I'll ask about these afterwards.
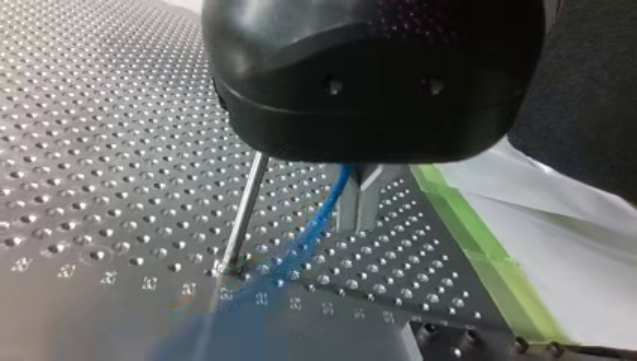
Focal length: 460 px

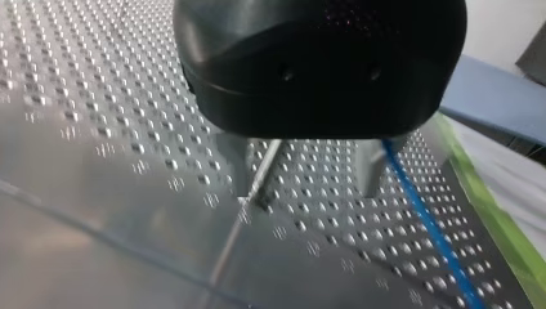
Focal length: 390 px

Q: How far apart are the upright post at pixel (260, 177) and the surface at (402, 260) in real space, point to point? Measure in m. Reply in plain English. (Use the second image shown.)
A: The Euclidean distance from the upright post at pixel (260, 177) to the surface at (402, 260) measures 0.100 m.
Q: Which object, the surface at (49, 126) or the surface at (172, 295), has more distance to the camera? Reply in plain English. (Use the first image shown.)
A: Looking at the surface at (49, 126) and the surface at (172, 295), the one further back is the surface at (49, 126).
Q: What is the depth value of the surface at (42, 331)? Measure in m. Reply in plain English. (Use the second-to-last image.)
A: The distance from the camera to the surface at (42, 331) is 0.197 m.
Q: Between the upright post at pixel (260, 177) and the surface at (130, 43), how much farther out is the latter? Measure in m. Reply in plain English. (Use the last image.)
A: The difference in camera distance, the surface at (130, 43) minus the upright post at pixel (260, 177), is 0.137 m.
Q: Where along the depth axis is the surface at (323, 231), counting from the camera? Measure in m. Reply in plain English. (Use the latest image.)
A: The surface at (323, 231) appears at a camera distance of 0.227 m.
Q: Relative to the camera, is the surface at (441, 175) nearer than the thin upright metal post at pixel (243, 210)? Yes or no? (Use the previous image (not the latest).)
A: no
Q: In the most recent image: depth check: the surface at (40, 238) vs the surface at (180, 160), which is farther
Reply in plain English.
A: Of the surface at (40, 238) and the surface at (180, 160), the more distant from the viewpoint is the surface at (180, 160).
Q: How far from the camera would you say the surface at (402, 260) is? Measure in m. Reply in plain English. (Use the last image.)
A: The distance between the lens and the surface at (402, 260) is 0.237 m.
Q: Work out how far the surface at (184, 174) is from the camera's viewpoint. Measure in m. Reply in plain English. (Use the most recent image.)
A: The range from the camera to the surface at (184, 174) is 0.217 m.
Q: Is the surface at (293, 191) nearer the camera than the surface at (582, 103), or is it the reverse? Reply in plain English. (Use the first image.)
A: In the depth comparison of the surface at (293, 191) and the surface at (582, 103), the closer one is the surface at (293, 191).
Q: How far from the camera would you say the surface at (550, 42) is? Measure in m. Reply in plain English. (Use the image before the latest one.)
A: From the lens, the surface at (550, 42) is about 0.815 m away.
